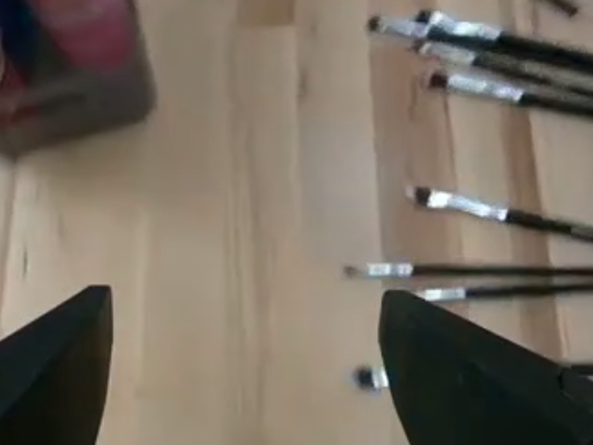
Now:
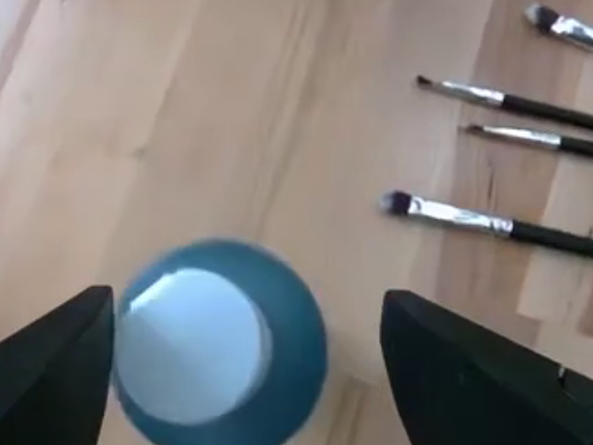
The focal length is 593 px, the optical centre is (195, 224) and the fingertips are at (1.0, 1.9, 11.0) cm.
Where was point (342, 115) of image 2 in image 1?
[295, 312]
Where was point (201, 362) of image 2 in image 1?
out of view
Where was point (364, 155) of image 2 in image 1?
[324, 342]
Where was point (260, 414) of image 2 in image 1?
out of view
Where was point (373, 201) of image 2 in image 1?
[344, 379]
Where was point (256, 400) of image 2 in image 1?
out of view
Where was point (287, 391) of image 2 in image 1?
out of view
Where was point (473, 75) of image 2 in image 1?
[383, 253]
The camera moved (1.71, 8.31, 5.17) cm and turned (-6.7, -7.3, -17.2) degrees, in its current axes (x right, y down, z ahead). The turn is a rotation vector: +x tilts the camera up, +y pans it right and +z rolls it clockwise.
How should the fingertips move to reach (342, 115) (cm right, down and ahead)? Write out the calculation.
In image 1: (295, 312)
Lens distortion: small
Corrected for the turn = (295, 312) rotated by (6.7, 7.3, 17.2) degrees = (351, 282)
Disparity in y = 282 − 115 = 167 px
Pixels from centre = 282 − 224 = 58 px
Depth = (focal length × move down − pixels from centre × move ahead) / disparity = (593 × 8.31 − 58 × 5.17) / 167 = (4927.83 − 299.86) / 167 = 4627.97 / 167 = 27.7 cm
Right of the camera = (x − centre x) × depth / focal length = (342 − 195) × 27.7 / 593 = 6.9 cm
Down from the camera = (y − centre y) × depth / focal length = (115 − 224) × 27.7 / 593 = -5.1 cm
Offset = (right, down, depth) − fingertips = (6.9, -5.1, 27.7) − (1.0, 1.9, 11.0) = (5.9, -7.0, 16.7) cm
Between the fingers? no
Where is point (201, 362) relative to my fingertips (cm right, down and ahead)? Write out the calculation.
In image 1: out of view, so can't triangulate
Depth by eye ≈ 10.7 cm
Right of the camera = (x − centre x) × depth / focal length = (201 − 195) × 10.7 / 593 = 0.1 cm
Down from the camera = (y − centre y) × depth / focal length = (362 − 224) × 10.7 / 593 = 2.5 cm
Offset = (right, down, depth) − fingertips = (0.1, 2.5, 10.7) − (1.0, 1.9, 11.0) = (-0.9, 0.6, -0.3) cm
Between the fingers? yes
